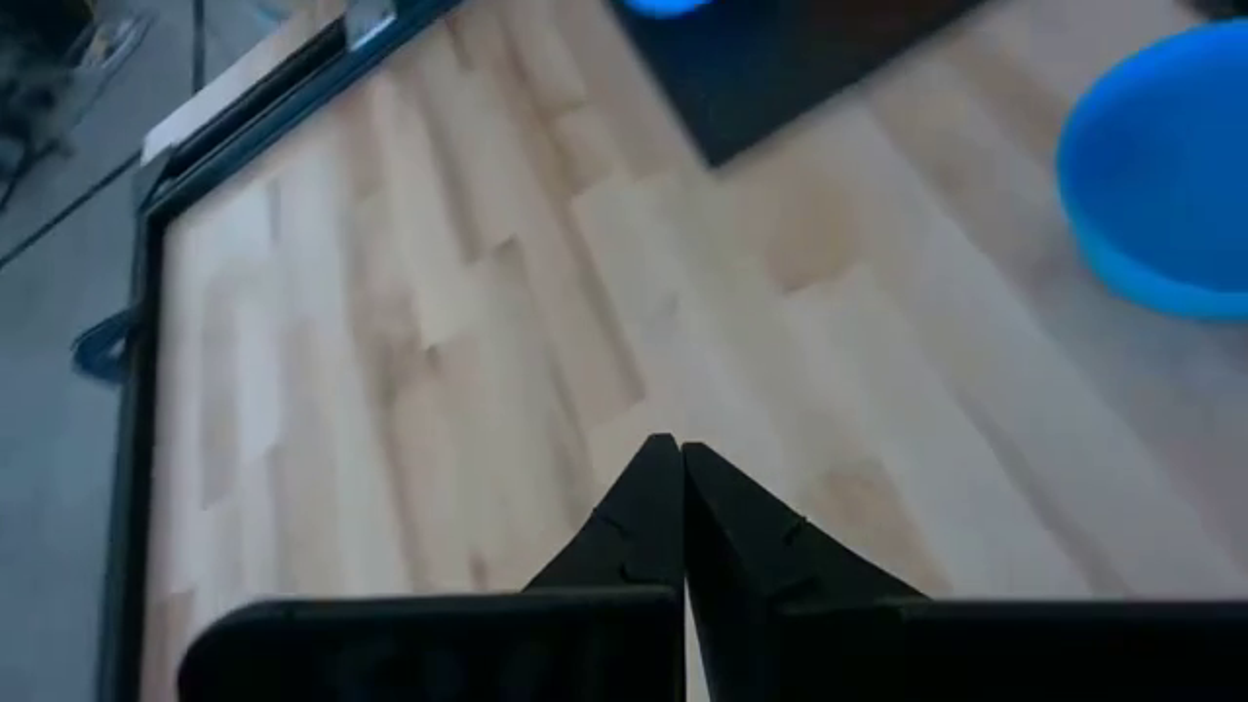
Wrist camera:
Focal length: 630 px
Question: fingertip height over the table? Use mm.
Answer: 200 mm

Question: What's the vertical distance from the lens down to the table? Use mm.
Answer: 304 mm

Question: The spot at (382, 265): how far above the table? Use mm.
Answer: 0 mm

